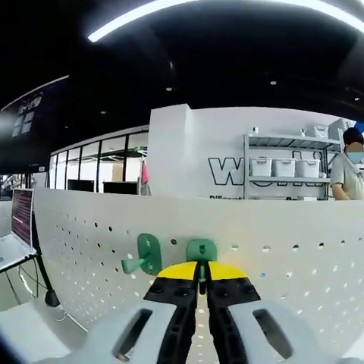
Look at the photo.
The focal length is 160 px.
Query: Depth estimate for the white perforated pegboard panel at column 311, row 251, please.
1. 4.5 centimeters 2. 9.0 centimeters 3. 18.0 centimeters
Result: 2. 9.0 centimeters
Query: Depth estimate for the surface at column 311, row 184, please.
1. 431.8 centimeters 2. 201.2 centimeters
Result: 2. 201.2 centimeters
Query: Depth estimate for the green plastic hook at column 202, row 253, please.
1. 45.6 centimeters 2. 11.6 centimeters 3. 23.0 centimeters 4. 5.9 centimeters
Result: 2. 11.6 centimeters
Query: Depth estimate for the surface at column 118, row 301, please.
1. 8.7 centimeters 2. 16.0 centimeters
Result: 2. 16.0 centimeters
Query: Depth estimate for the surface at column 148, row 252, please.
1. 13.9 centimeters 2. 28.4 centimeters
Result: 1. 13.9 centimeters
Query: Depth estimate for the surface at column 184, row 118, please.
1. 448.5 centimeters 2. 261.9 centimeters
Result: 2. 261.9 centimeters
